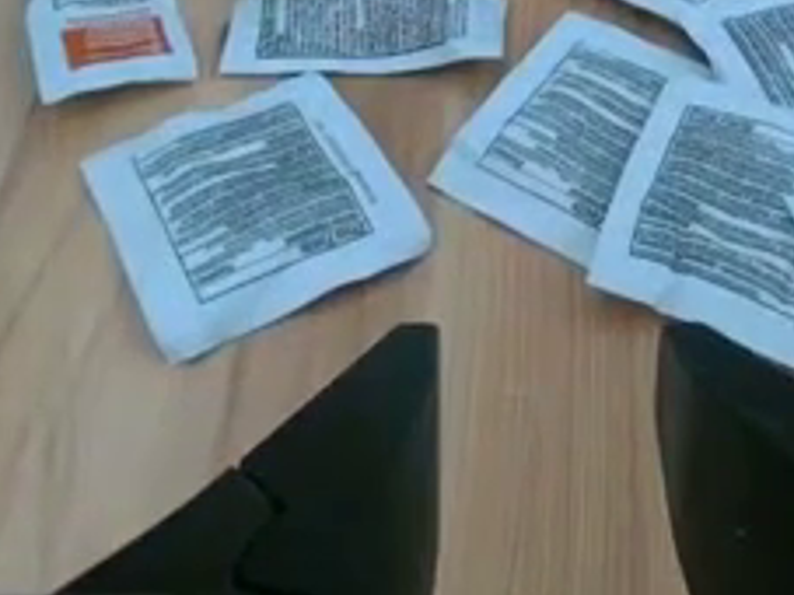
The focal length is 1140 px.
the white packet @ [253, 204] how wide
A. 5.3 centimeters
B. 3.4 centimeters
A.
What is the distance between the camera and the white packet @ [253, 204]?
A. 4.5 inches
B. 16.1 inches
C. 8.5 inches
C.
